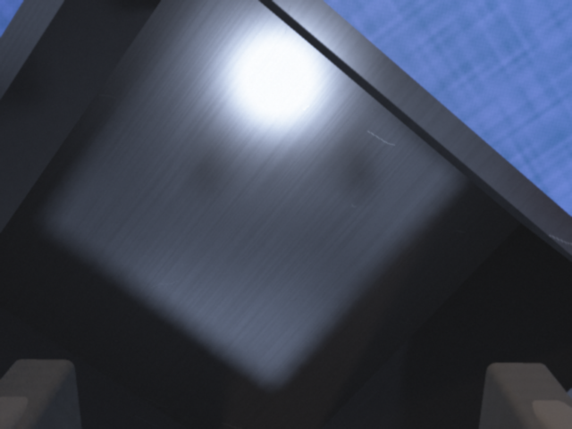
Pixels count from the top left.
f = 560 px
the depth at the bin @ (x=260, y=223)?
6.8 inches
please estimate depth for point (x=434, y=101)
3.9 inches
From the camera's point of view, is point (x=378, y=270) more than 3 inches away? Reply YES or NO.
YES
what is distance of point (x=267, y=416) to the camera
7.6 inches
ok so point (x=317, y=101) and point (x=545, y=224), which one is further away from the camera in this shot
point (x=317, y=101)
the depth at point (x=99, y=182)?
6.7 inches
